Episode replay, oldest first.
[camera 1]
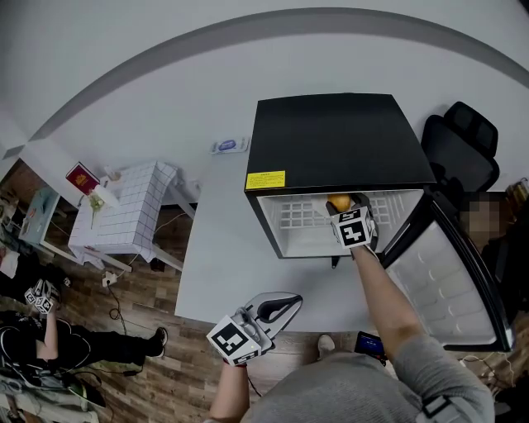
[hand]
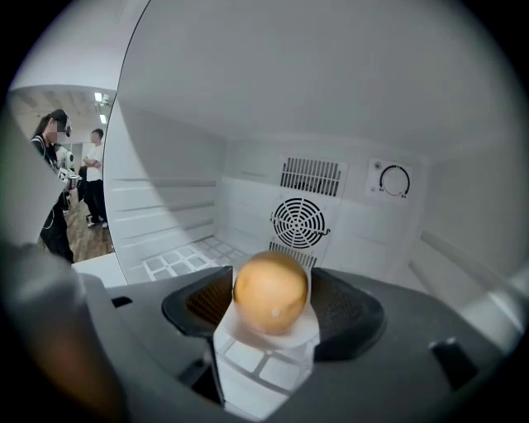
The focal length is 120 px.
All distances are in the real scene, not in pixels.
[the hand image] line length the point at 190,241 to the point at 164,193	10.8 cm
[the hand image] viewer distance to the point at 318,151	17.1 cm
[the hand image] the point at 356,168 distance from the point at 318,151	6.1 cm
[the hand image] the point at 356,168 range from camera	15.2 cm
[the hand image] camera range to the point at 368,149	13.9 cm
